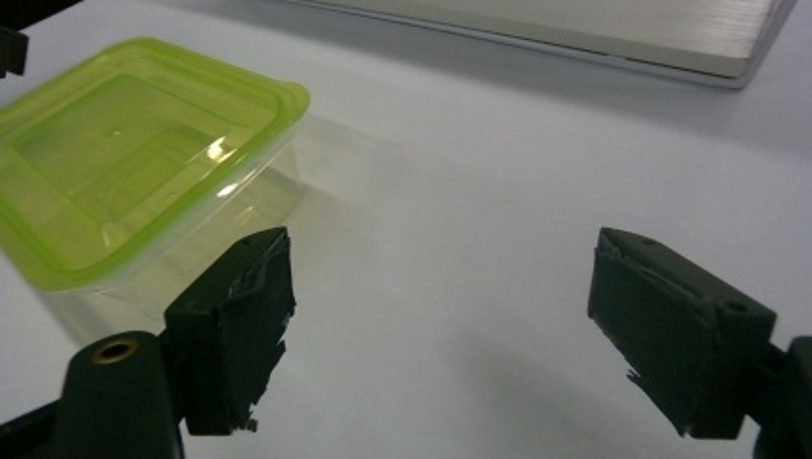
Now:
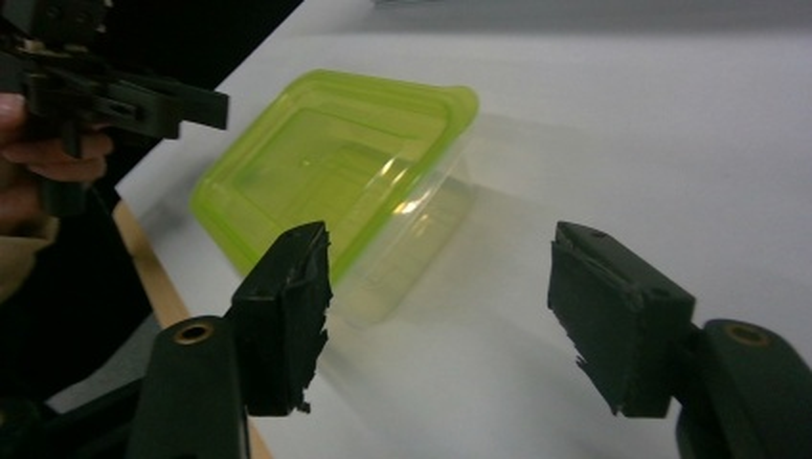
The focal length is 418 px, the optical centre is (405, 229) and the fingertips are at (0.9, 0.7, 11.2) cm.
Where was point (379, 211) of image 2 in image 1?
[191, 192]
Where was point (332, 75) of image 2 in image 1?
[164, 46]
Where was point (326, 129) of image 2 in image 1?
[147, 100]
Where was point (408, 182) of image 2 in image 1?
[227, 167]
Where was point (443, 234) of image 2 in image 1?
[265, 227]
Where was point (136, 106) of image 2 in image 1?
out of view
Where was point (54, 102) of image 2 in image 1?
out of view
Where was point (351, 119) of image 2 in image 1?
[177, 95]
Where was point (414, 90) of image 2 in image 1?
[245, 77]
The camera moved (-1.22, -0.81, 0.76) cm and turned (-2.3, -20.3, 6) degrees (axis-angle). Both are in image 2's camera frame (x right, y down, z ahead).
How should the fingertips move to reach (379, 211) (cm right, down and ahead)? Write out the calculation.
Same point in image 1: (191, 192)
Lens distortion: small
With the camera's turn undone = (191, 192) rotated by (2.3, 20.3, -6) degrees = (351, 193)
Disparity in x = 351 - 379 = -28 px
Pixels from centre = 351 - 405 = -54 px
Depth = (focal length · move right - pixels from centre · move ahead) / disparity = (418 · (-1.22) - (-54) · 0.76) / (-28) = (-509.96 - (-41.04)) / (-28) = -468.92 / (-28) = 16.7 cm
Right of the camera = (x - centre x) · depth / focal length = (379 - 405) · 16.7 / 418 = -1.0 cm
Down from the camera = (y - centre y) · depth / focal length = (211 - 229) · 16.7 / 418 = -0.7 cm
From the fingertips = (right, down, depth) - fingertips = (-1.0, -0.7, 16.7) - (0.9, 0.7, 11.2) = (-1.9, -1.4, 5.5) cm
Is that point where the fingertips would close? no
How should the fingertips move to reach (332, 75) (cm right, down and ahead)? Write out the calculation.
Same point in image 1: (164, 46)
Lens distortion: small, but the parallax is too slight for a reliable depth
Estimated depth ≈ 23.4 cm
Right of the camera = (x - centre x) · depth / focal length = (332 - 405) · 23.4 / 418 = -4.1 cm
Down from the camera = (y - centre y) · depth / focal length = (75 - 229) · 23.4 / 418 = -8.6 cm
From the fingertips = (right, down, depth) - fingertips = (-4.1, -8.6, 23.4) - (0.9, 0.7, 11.2) = (-5.0, -9.3, 12.2) cm
Is that point where the fingertips would close? no
